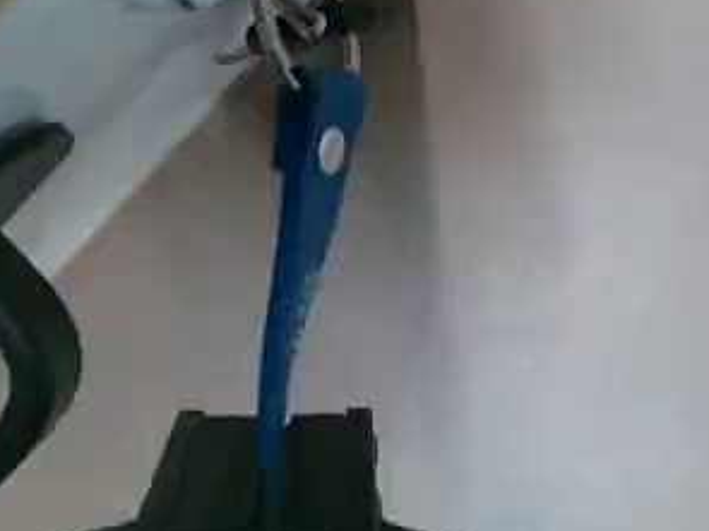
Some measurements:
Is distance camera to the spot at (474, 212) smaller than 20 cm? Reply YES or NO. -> NO
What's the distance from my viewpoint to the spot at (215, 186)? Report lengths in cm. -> 29.7
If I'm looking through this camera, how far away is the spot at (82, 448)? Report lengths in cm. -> 32.3
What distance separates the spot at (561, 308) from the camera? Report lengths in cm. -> 29.6
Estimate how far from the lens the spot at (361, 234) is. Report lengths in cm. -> 29.7
